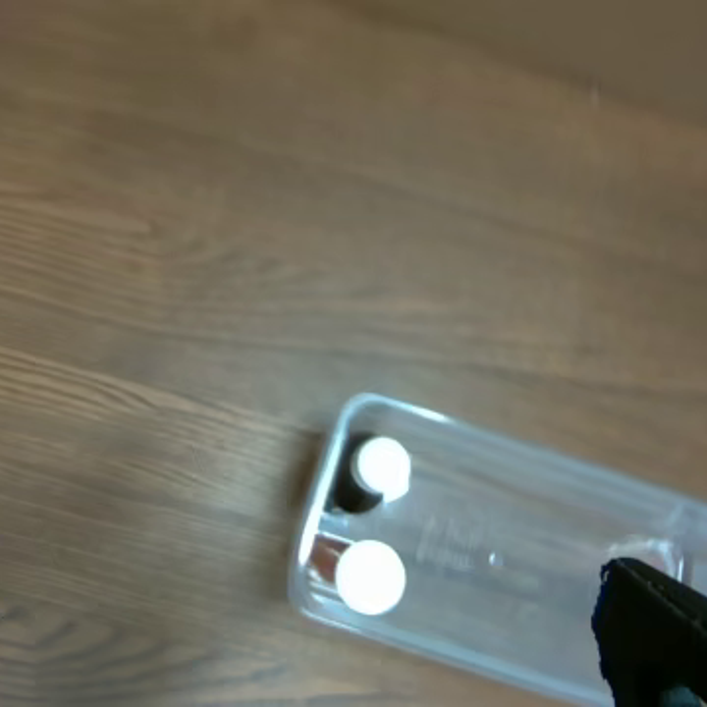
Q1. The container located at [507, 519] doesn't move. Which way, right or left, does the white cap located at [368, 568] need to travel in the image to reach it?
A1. right

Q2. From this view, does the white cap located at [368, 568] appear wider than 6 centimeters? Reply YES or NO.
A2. NO

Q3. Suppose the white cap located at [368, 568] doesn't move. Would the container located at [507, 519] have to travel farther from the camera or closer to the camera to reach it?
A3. closer

